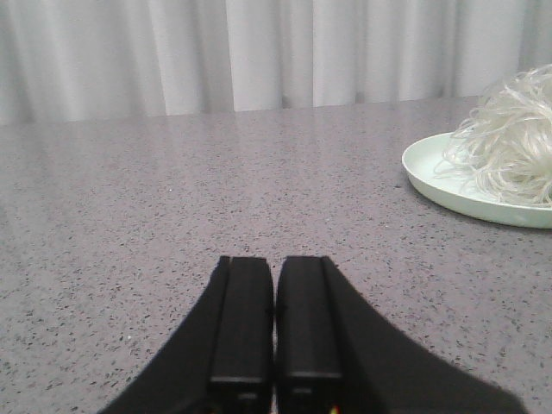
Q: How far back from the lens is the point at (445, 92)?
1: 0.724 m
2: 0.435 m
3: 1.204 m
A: 1
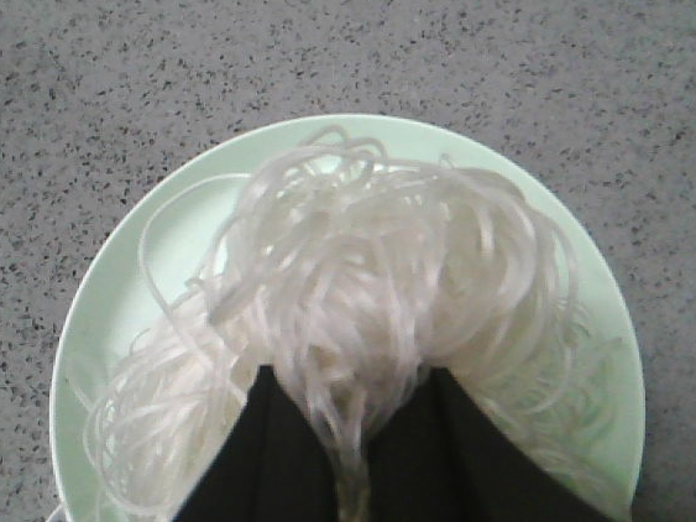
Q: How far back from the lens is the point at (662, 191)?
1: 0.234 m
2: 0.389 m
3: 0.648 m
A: 1
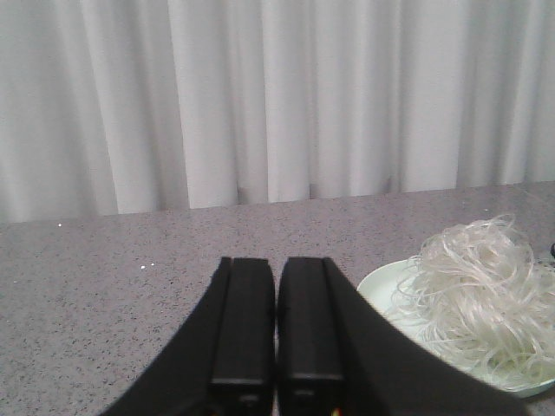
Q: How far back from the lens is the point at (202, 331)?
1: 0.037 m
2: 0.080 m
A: 2
